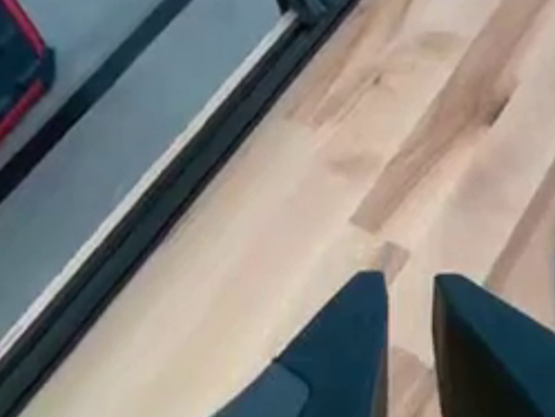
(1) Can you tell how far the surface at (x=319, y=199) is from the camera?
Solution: 45.5 cm
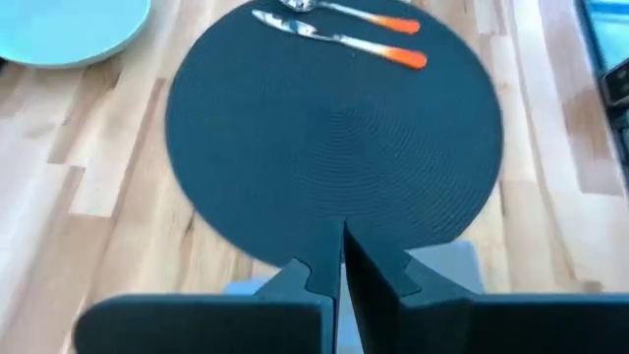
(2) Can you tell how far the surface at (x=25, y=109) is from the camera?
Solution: 36.8 cm
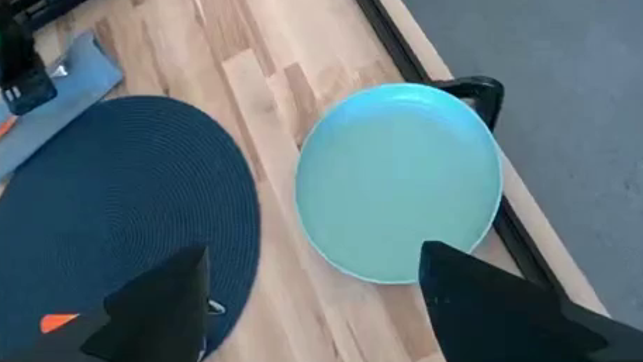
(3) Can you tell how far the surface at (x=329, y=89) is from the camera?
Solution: 53.3 cm
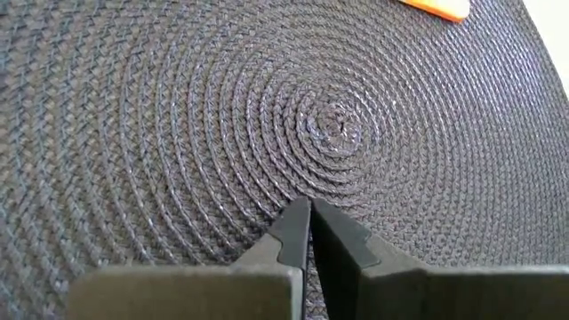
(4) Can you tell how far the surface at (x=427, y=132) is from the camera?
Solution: 16.3 cm
